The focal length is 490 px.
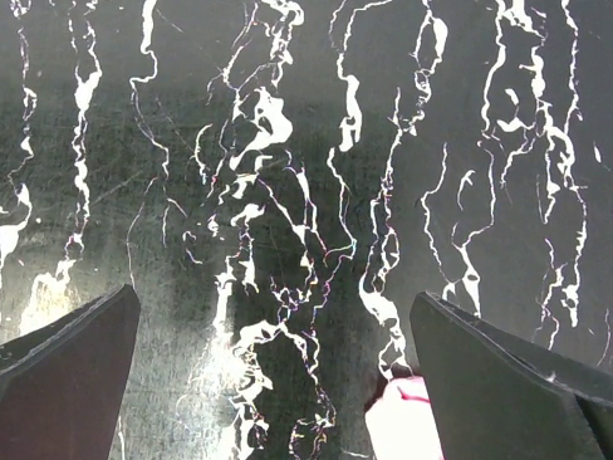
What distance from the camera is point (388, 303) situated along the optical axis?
1.057 feet

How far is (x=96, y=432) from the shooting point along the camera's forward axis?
0.113 meters

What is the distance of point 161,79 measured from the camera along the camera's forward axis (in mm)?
326

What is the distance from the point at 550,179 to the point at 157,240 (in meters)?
0.265

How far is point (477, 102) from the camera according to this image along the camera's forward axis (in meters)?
0.341

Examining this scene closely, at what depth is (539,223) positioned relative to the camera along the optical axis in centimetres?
33.6

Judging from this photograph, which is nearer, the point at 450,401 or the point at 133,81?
the point at 450,401

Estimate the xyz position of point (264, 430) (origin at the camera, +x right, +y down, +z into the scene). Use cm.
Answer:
(-2.7, 12.7, 30.8)

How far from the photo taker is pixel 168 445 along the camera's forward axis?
302 mm

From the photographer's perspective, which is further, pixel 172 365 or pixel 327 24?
pixel 327 24

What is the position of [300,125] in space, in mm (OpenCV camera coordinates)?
(-4, -70, 330)

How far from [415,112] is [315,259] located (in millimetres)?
120

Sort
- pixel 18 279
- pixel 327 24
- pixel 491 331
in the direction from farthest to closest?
pixel 327 24, pixel 18 279, pixel 491 331

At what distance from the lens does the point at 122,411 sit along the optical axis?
301 millimetres

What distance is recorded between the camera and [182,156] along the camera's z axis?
1.054 feet

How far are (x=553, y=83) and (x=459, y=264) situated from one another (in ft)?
0.467

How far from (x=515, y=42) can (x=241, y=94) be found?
192 mm

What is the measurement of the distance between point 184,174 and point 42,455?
0.249 meters

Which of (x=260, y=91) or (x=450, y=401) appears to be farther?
(x=260, y=91)

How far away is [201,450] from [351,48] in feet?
0.924

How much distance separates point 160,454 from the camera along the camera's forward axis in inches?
11.84

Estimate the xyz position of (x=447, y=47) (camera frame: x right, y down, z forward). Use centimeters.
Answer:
(9.6, -12.5, 34.4)

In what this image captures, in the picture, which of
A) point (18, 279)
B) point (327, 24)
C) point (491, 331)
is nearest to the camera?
point (491, 331)
